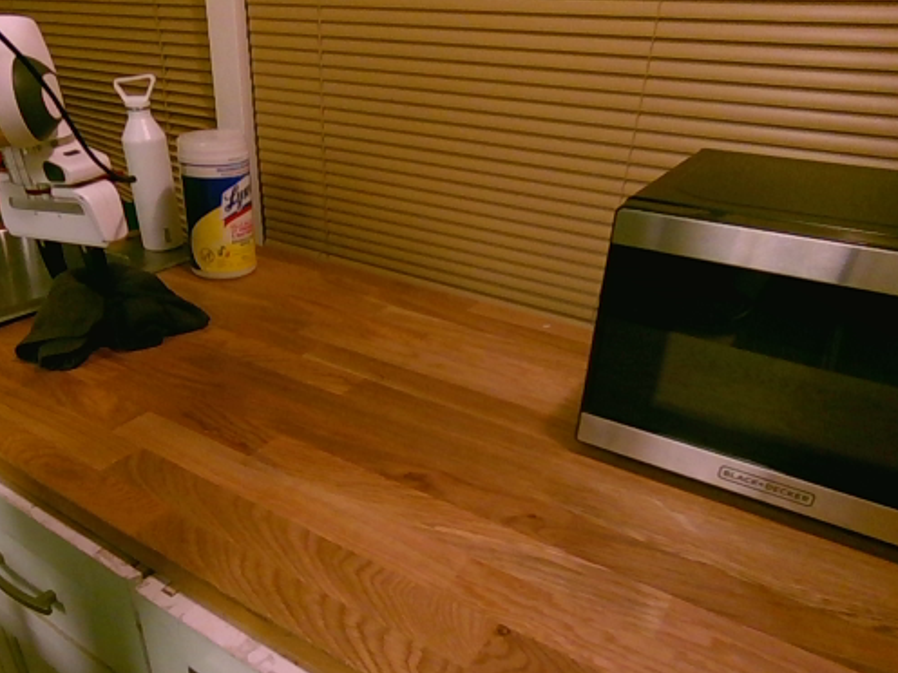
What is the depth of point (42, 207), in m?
0.890
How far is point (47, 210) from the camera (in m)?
0.886
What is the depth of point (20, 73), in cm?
71.9
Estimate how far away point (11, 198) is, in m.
0.914
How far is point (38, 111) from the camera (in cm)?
73.8
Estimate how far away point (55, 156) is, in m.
0.831
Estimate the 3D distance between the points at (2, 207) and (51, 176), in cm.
14.8
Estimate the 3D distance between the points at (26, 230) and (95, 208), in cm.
15.2
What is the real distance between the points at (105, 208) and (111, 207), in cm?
0.8
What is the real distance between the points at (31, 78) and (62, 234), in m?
0.205
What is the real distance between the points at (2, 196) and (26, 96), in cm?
23.3
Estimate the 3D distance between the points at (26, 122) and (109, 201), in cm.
13.6
